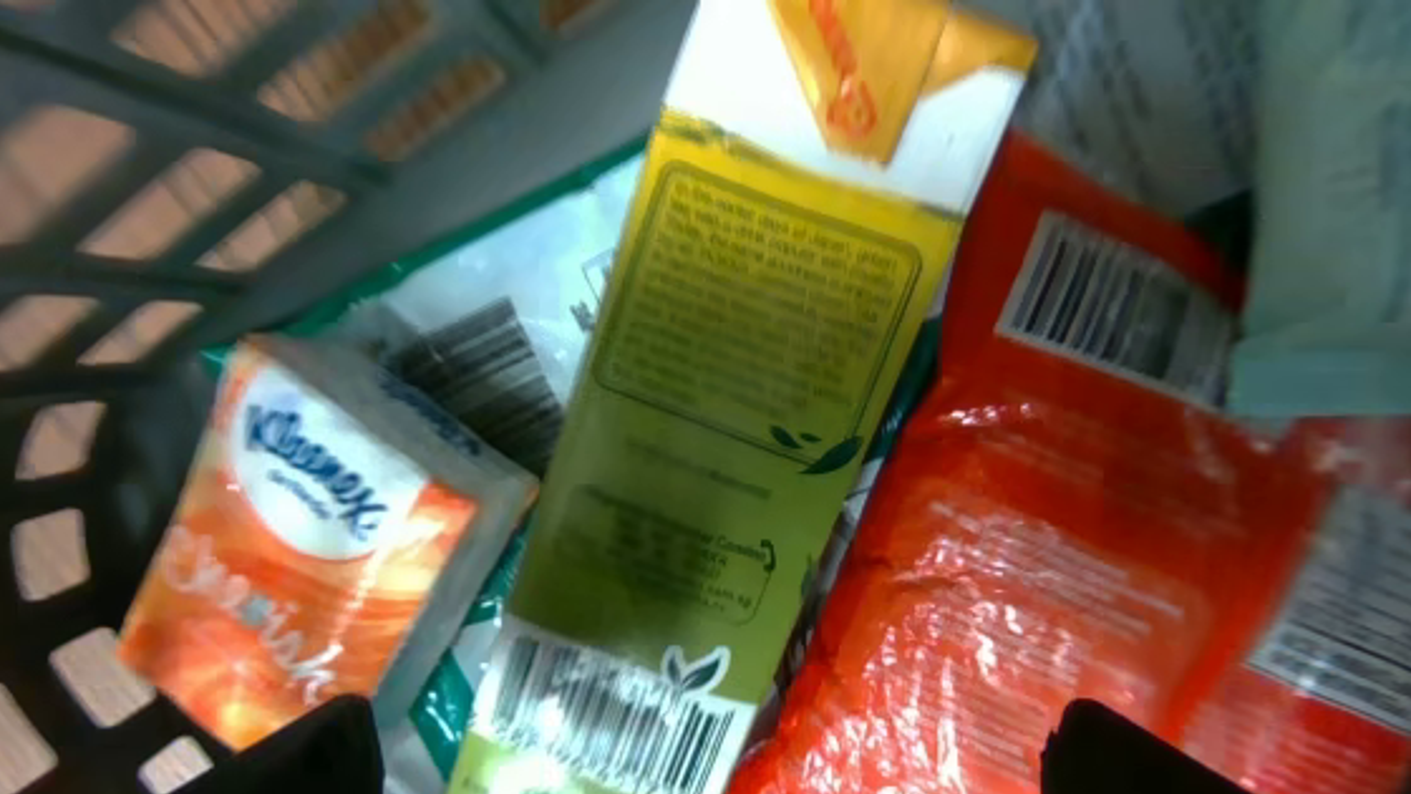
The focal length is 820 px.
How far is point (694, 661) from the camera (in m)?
0.108
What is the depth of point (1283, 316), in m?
0.115
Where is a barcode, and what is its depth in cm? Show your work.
Position in the image: (1099, 306)
Edge pixels: (1024, 271), (1227, 347)
Apparent size = sqrt((1227 - 1024)^2 + (347 - 271)^2) = 217 px
True size: about 3.1 cm
Depth = focal length * true size / apparent size = 820 * 3.1 / 217 = 11.7 cm
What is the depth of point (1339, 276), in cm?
11.0
